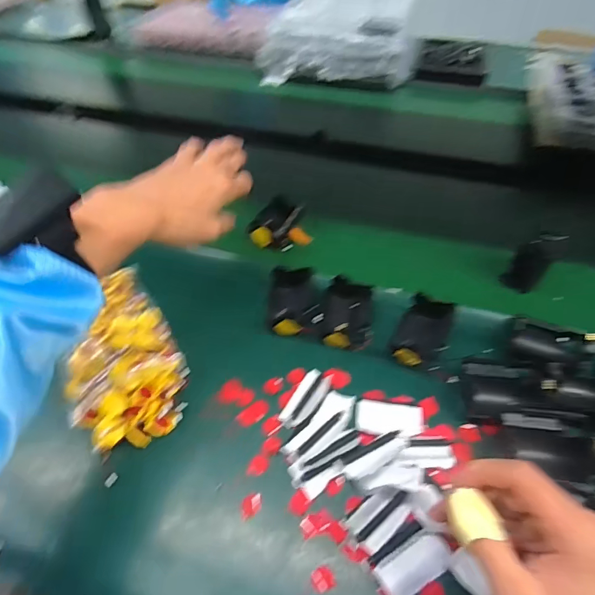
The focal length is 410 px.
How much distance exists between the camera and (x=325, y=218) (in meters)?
0.842

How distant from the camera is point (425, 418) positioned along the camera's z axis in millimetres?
383

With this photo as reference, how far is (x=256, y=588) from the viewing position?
0.308 meters

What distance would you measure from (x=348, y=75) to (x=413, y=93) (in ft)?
0.475

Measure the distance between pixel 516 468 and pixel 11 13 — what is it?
1.778m

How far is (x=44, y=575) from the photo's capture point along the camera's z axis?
0.318 metres

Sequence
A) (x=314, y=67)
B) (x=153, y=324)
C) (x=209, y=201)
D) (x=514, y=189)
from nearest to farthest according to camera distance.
(x=209, y=201) < (x=153, y=324) < (x=514, y=189) < (x=314, y=67)

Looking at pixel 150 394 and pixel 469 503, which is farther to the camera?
pixel 150 394

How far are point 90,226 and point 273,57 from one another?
768mm

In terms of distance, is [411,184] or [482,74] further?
[482,74]

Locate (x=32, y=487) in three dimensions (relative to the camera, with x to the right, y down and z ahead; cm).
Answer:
(-22.7, 16.2, 35.1)

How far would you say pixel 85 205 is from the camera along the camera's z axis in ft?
1.031

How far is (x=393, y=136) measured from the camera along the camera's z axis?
814 mm

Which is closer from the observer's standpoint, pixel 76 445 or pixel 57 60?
pixel 76 445

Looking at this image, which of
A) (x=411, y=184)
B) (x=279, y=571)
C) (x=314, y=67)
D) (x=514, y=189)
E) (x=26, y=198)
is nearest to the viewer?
(x=26, y=198)

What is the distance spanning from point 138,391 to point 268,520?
16.3 cm

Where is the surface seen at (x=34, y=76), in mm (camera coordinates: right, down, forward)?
(-925, -778, 1444)

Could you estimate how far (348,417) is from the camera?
0.382 metres

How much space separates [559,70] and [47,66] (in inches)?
60.61

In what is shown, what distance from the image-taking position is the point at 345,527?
321mm

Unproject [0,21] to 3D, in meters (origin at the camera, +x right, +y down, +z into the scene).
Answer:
(-0.916, -0.853, 1.266)

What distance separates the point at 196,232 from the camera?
0.379m

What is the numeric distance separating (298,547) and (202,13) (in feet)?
3.827
